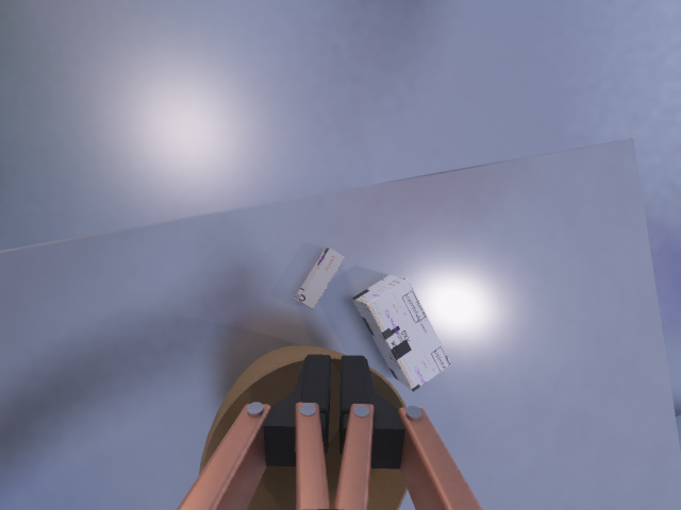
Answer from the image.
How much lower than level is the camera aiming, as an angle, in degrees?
73

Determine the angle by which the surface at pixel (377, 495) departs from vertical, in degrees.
7

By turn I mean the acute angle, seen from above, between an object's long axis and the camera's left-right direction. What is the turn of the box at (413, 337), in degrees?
61

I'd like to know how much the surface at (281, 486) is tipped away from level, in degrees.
76

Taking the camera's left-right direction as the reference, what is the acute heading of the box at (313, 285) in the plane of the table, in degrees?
57

